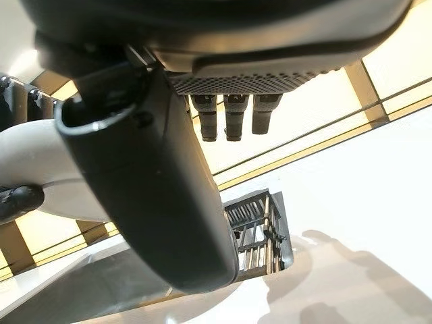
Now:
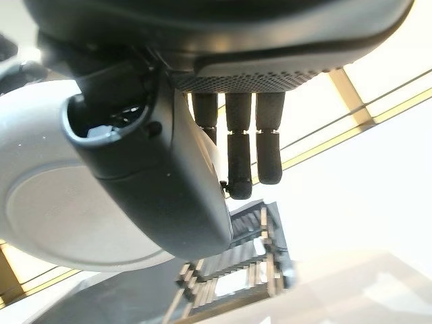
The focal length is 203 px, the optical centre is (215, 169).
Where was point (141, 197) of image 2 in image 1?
on the gripper
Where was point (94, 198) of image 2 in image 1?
hidden
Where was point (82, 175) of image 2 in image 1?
hidden
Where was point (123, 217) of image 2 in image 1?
hidden
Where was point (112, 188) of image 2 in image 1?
on the gripper
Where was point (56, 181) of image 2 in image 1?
hidden
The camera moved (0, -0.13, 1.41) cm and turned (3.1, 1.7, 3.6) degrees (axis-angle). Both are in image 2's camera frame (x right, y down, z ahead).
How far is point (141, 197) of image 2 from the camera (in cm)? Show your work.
Match in image 1: it moves with the camera, so can't triangulate
Depth by eye ≈ 6.6 cm
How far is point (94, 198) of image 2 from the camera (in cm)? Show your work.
Match in image 1: hidden, so can't triangulate
Depth by eye ≈ 13.1 cm
